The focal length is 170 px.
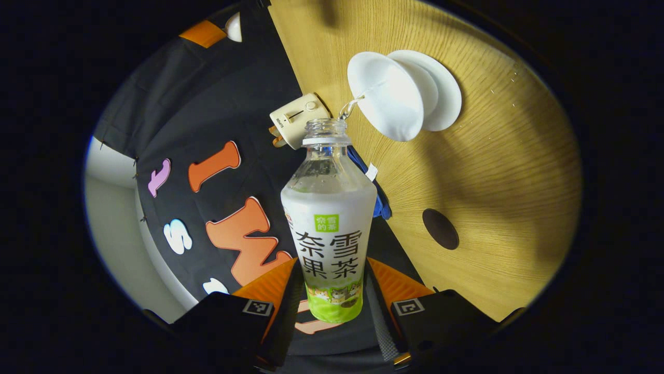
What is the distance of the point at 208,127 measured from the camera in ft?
1.630

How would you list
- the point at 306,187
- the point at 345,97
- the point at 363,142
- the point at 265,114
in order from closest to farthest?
the point at 306,187 < the point at 345,97 < the point at 363,142 < the point at 265,114

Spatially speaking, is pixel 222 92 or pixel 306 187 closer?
pixel 306 187

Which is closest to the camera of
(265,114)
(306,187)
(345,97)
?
(306,187)

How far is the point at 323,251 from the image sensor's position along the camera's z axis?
0.092 meters

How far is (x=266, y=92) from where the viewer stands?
19.32 inches

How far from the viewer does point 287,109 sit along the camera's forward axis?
414 millimetres

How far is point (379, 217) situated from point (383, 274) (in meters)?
0.520

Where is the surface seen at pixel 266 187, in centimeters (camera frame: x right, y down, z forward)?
(-24.2, -0.9, 59.5)

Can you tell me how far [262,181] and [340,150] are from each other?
0.569 m

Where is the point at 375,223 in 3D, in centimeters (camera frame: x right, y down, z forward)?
(16.7, 14.3, 59.5)

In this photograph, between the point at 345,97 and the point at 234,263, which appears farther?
the point at 234,263

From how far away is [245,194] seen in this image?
23.05 inches

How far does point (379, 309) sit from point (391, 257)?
0.585 m

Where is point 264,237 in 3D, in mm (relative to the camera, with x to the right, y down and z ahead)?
(-247, 198, 557)

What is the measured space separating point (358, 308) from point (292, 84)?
72.6 centimetres

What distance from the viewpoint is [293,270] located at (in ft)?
0.371

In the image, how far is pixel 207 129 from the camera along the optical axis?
50.1 centimetres

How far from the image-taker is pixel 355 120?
0.346m

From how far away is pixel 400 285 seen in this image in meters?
0.086

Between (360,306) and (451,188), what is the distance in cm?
19.4

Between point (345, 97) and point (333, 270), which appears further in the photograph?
point (345, 97)

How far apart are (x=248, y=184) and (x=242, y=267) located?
39.0 cm
